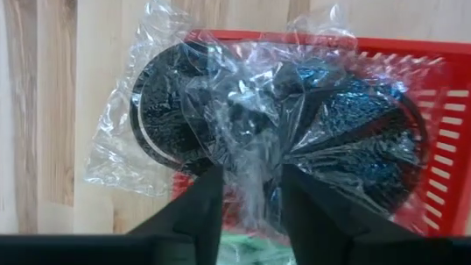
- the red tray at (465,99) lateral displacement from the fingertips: 10.6cm to the right.
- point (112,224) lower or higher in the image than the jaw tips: Lower.
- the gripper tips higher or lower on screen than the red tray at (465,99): Lower.
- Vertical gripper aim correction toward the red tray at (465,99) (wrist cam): Up.
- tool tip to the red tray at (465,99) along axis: 3.9cm.
